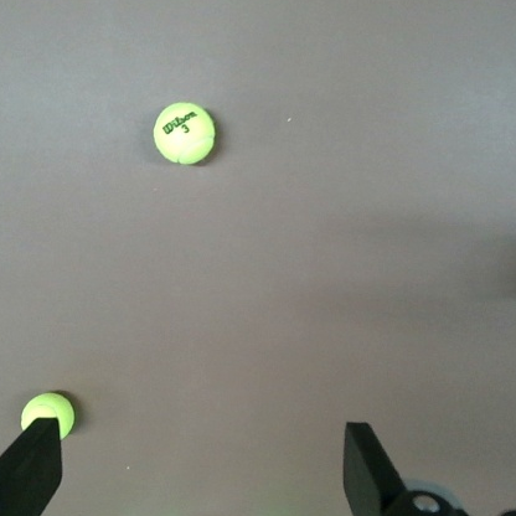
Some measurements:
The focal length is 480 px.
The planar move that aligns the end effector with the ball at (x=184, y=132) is 45 millimeters left and 178 millimeters up.
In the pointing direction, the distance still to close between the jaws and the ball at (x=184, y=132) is 383 millimeters.
